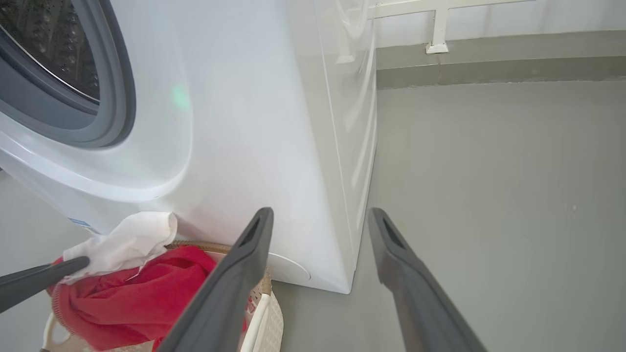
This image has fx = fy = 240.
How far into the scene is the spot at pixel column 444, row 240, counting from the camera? Around 0.425 meters.
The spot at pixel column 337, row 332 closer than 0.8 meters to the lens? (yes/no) Yes
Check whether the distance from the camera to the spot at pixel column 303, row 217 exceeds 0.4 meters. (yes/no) No
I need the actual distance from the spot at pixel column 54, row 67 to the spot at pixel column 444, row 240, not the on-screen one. Looks like 0.689 meters.
